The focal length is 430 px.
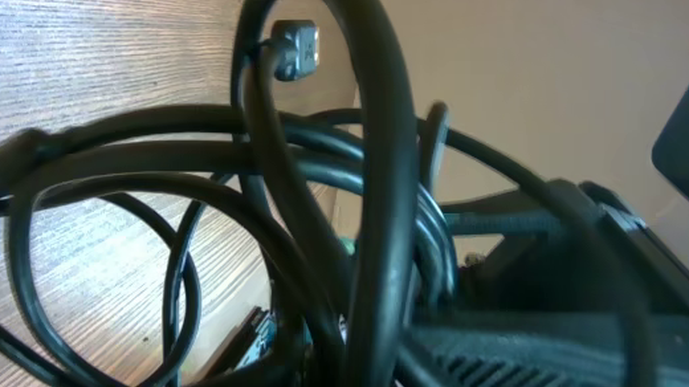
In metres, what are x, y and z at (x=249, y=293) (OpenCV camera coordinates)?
(-0.130, 0.137, 0.579)

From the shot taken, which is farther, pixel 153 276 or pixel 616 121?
pixel 616 121

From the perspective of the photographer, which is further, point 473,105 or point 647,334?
point 473,105

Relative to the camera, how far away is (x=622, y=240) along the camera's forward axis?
14.0cm

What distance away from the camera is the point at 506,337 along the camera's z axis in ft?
0.337

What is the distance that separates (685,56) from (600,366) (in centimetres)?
82.6

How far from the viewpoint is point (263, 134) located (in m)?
0.085

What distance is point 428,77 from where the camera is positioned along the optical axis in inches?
32.16

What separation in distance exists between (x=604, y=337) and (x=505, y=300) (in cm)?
5.2

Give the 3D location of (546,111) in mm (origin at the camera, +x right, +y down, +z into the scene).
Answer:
(363, -146, 788)

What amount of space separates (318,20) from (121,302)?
1.335 feet

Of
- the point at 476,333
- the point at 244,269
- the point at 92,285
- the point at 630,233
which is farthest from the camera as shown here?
the point at 244,269

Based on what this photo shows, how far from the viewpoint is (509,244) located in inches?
6.14

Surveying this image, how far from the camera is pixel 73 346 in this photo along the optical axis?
0.273 meters

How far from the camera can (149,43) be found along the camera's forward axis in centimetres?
27.1

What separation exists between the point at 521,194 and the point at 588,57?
727 mm

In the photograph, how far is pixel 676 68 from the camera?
28.43 inches

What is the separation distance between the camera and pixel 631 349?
10.3 cm

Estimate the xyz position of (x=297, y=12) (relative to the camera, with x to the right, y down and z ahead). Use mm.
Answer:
(-53, -202, 481)

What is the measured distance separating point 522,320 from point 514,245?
0.170 ft

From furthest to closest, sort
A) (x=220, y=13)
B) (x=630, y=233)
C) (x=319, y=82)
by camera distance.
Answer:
(x=319, y=82), (x=220, y=13), (x=630, y=233)

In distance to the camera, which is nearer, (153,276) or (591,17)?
(153,276)

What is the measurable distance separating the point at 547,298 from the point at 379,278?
11.5 cm
